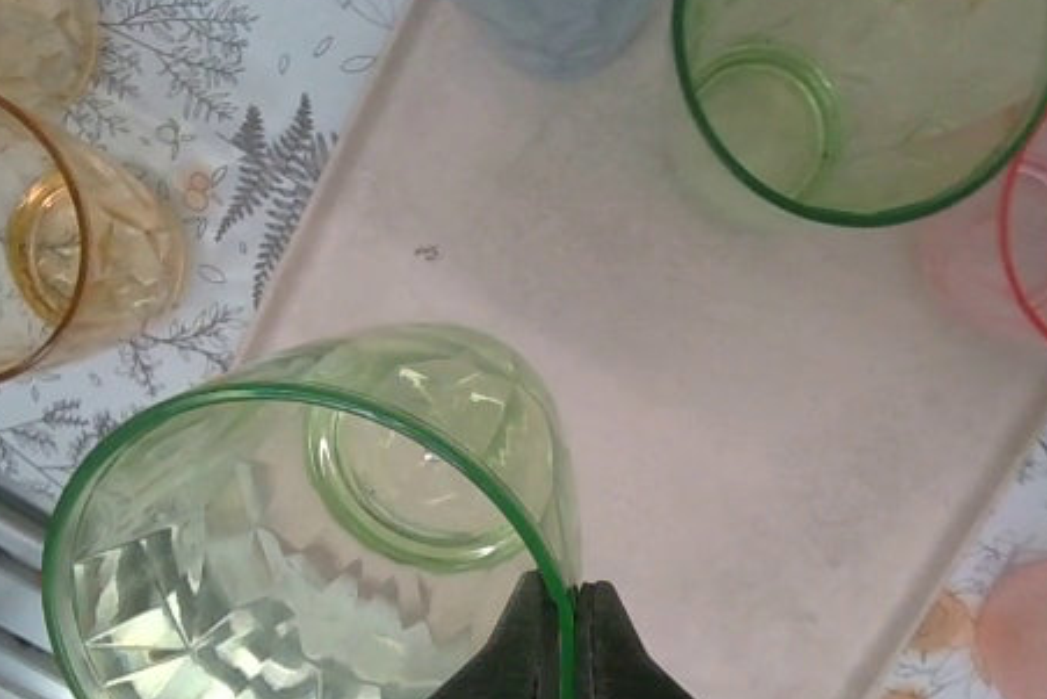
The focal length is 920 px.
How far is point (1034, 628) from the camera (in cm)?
30.8
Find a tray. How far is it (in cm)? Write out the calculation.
Location: (795, 440)
Edge pixels: (357, 114), (947, 565)
Span in pixels = √((947 - 357)² + (565 - 114)²) = 743 px
Physical span ≈ 27.4 cm
Depth = focal length × physical span / span in pixels = 920 × 27.4 / 743 = 33.9 cm
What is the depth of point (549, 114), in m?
0.322
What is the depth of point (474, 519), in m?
0.213
